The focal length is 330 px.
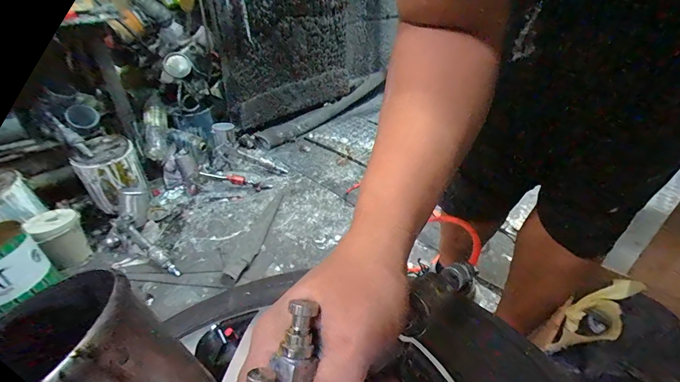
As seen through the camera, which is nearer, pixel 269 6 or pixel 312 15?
pixel 269 6

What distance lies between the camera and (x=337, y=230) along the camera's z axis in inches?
40.48

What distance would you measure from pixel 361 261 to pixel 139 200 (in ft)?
3.226

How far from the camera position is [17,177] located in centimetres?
89.3

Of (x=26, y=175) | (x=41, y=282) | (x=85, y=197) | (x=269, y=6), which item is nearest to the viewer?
(x=41, y=282)

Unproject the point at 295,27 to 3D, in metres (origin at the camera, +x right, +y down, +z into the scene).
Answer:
(-0.188, -0.691, 1.414)

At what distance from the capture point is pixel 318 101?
168.2 cm

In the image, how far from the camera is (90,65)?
109.1 centimetres

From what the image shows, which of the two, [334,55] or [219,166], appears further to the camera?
[334,55]

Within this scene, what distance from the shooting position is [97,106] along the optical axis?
3.783ft

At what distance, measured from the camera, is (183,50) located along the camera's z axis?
4.079 feet

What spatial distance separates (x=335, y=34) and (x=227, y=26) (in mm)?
604

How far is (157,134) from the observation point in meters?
1.189

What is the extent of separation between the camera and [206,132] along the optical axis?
128.3 centimetres

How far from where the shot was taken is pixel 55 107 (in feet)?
3.266

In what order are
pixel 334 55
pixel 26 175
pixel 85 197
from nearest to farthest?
pixel 26 175
pixel 85 197
pixel 334 55

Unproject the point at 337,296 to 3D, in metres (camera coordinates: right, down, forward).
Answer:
(-0.002, 0.056, 0.176)

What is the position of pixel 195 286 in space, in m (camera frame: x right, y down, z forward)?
(-0.372, 0.245, 0.862)

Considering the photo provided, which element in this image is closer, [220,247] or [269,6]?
[220,247]

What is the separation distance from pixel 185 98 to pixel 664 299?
1.415 meters

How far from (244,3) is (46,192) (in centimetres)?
87.2

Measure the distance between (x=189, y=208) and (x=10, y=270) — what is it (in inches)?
18.58

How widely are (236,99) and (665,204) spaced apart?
132.3 cm
